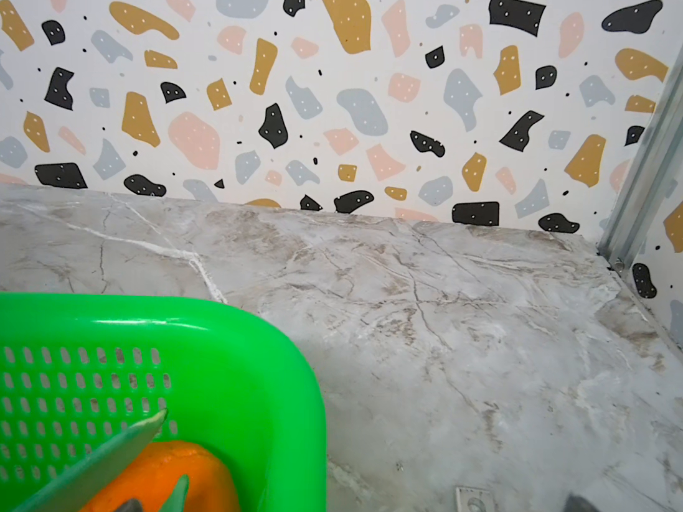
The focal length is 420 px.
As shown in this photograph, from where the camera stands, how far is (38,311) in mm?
179

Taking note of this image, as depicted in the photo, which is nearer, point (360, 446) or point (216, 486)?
point (216, 486)

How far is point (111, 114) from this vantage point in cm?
47.7

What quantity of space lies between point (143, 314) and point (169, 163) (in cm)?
35.9

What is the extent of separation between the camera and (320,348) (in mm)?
302

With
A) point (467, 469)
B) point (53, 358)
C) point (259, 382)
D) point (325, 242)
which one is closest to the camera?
point (259, 382)

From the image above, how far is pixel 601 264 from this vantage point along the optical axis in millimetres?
418

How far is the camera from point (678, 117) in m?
0.40

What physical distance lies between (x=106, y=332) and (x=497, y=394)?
23.2 centimetres

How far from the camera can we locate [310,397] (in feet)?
0.48

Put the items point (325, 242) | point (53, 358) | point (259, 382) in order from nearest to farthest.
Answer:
point (259, 382), point (53, 358), point (325, 242)

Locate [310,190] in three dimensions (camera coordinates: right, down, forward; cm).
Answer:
(-3.6, -7.1, 49.9)

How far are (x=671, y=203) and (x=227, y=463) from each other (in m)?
0.47

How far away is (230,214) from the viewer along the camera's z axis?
0.47 meters

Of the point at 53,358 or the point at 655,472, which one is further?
the point at 655,472

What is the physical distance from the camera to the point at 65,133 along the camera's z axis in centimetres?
49.1

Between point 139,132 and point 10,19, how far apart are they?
0.14 metres

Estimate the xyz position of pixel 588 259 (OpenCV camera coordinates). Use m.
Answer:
(0.255, 0.005, 0.424)

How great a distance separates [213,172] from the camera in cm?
49.9

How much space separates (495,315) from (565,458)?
125 mm

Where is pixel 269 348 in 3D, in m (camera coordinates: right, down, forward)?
(-0.029, 0.035, 0.166)

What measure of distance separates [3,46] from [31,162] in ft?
0.37

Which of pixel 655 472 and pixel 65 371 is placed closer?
pixel 65 371
